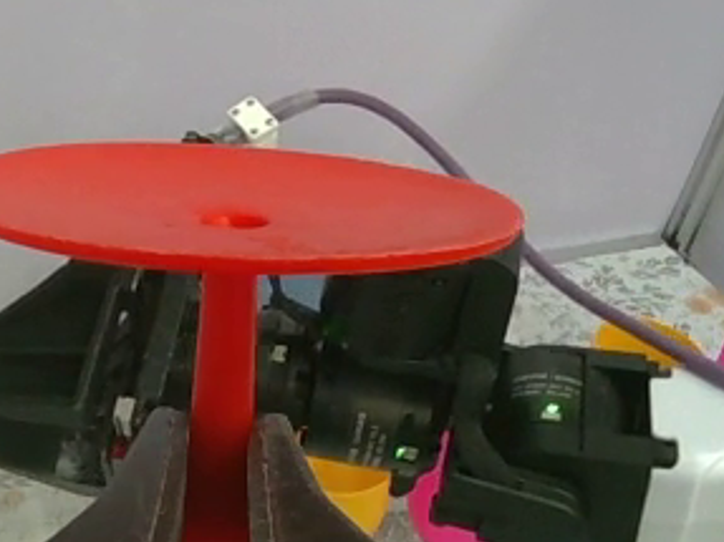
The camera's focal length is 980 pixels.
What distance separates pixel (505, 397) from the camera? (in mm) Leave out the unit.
381

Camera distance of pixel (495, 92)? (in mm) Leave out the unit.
979

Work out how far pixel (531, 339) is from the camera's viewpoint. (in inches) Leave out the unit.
39.2

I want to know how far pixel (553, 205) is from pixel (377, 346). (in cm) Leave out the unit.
79.6

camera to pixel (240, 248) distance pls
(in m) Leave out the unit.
0.111

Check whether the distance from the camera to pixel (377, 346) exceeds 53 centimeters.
No.

